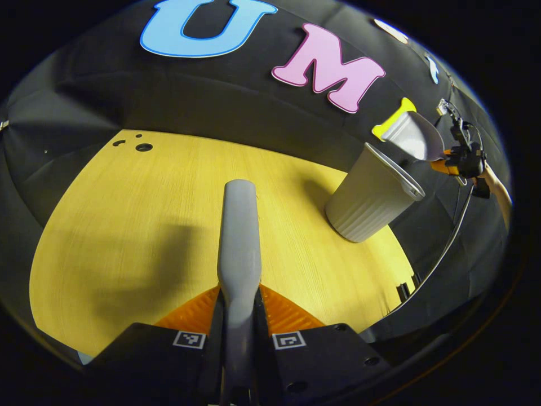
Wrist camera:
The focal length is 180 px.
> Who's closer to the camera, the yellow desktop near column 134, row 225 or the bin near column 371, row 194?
yellow desktop
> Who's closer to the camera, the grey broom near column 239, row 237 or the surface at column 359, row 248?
grey broom near column 239, row 237
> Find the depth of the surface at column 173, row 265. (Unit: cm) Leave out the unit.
23.5
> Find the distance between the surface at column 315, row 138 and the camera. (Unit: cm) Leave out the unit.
64.8
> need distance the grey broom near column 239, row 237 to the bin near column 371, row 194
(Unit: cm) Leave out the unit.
35.2
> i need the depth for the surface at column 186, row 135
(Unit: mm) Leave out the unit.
534
